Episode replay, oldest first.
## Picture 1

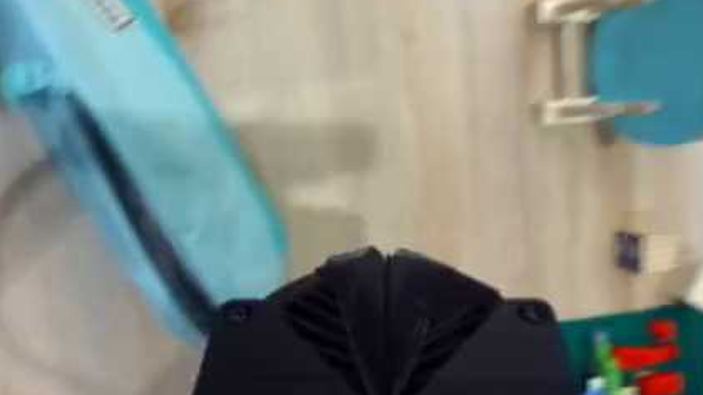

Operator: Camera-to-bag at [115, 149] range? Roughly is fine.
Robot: It's about 26 cm away.
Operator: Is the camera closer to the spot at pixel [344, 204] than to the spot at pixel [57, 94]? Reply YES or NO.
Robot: NO
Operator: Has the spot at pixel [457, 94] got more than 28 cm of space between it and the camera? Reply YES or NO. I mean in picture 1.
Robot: YES
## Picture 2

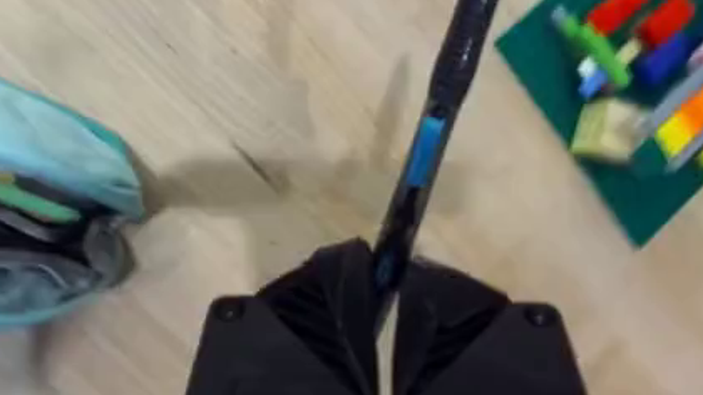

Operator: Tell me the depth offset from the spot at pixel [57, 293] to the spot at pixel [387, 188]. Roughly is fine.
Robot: About 8 cm further away.
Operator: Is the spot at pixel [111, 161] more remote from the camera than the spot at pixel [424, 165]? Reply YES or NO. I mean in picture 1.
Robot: NO
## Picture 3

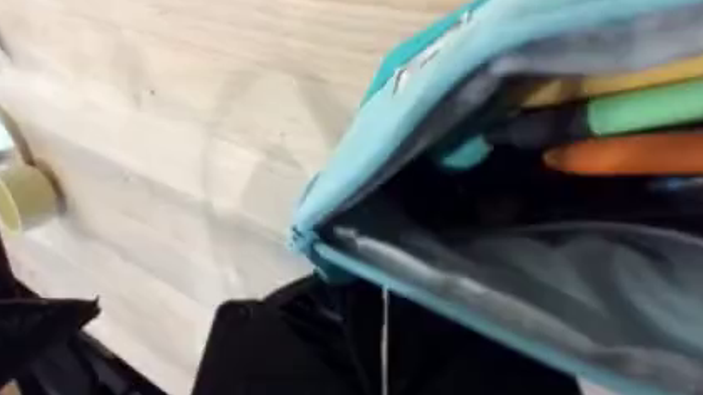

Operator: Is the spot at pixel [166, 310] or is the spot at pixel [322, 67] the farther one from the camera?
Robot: The spot at pixel [166, 310] is deeper.
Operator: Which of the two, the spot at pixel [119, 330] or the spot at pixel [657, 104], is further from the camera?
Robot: The spot at pixel [119, 330].
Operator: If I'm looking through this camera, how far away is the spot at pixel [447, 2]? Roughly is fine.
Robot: Somewhere near 22 cm.
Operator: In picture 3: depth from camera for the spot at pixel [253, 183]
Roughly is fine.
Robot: Roughly 34 cm.
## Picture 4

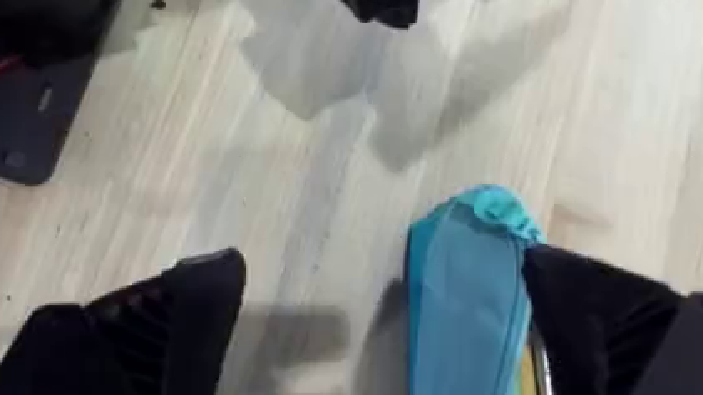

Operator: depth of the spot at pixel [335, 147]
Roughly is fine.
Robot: The spot at pixel [335, 147] sits about 37 cm away.
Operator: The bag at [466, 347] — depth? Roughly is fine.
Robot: Close to 30 cm.
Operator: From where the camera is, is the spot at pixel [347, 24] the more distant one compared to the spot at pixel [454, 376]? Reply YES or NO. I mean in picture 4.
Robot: YES
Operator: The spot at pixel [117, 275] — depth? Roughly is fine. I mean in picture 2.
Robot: Roughly 31 cm.
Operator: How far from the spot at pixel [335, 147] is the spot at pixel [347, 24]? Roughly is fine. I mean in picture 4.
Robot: Roughly 8 cm.
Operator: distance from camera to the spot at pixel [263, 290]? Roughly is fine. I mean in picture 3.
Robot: Its depth is about 38 cm.
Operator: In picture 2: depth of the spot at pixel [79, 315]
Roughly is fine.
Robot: I'd say 31 cm.
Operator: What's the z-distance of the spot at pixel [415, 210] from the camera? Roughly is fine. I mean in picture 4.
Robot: Close to 37 cm.
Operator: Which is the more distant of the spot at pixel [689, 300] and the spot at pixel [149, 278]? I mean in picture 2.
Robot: The spot at pixel [689, 300] is further.
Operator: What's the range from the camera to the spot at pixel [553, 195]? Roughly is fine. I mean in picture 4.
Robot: About 40 cm.
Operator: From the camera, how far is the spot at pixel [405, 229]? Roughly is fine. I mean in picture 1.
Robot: About 41 cm from the camera.
